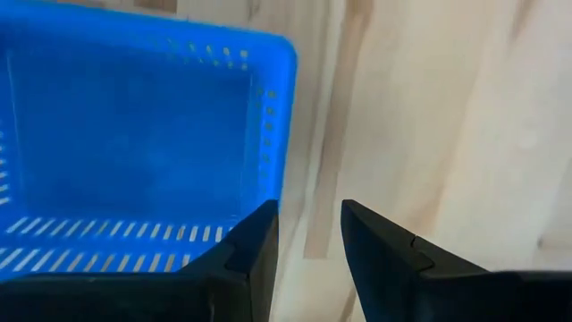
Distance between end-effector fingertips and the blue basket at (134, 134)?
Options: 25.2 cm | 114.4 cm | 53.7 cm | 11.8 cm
11.8 cm
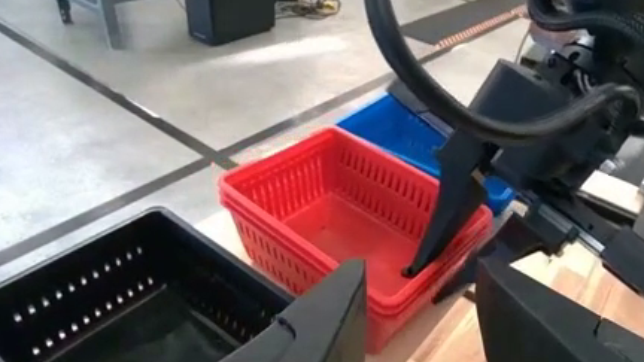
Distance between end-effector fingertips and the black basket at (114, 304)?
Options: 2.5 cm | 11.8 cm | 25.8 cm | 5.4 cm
25.8 cm
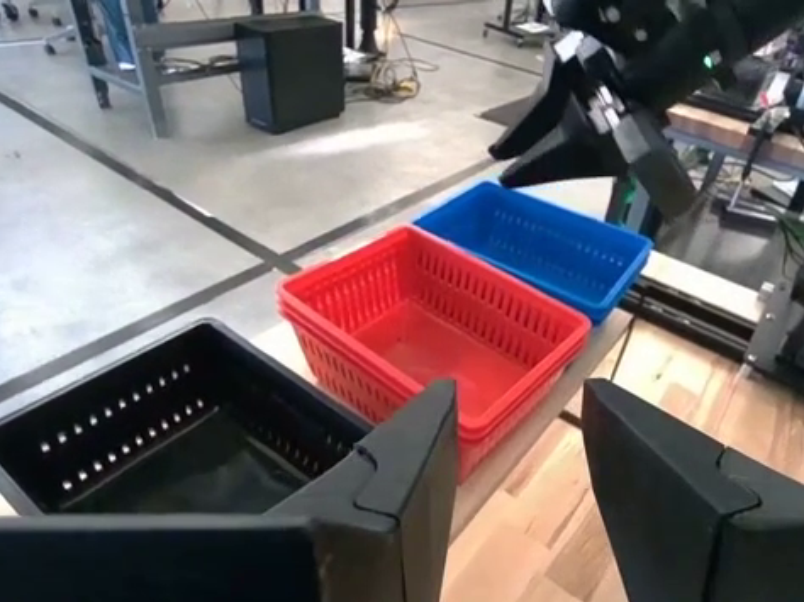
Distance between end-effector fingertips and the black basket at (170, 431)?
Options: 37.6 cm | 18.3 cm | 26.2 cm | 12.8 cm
26.2 cm
